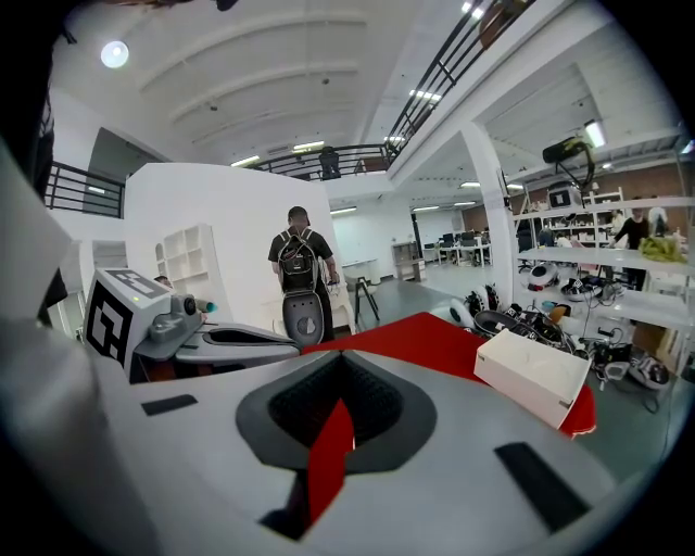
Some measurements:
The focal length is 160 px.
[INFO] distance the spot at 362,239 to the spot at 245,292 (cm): 349
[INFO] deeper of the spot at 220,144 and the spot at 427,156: spot at 220,144
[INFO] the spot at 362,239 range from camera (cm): 474
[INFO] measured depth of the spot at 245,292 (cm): 208
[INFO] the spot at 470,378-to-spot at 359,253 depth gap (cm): 445
